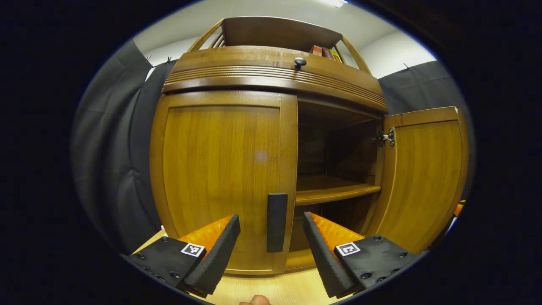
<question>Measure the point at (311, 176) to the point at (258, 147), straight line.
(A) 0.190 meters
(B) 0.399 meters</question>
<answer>B</answer>
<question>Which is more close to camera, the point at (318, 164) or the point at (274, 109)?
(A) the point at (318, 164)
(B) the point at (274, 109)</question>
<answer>B</answer>
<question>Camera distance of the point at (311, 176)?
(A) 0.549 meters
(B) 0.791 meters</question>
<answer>A</answer>
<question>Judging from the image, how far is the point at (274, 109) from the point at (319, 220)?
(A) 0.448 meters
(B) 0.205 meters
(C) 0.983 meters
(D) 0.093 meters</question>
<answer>B</answer>
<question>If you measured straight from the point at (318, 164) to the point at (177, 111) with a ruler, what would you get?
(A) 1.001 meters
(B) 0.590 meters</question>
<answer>B</answer>
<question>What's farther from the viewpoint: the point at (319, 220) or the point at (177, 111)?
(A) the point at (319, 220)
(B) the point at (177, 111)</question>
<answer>B</answer>
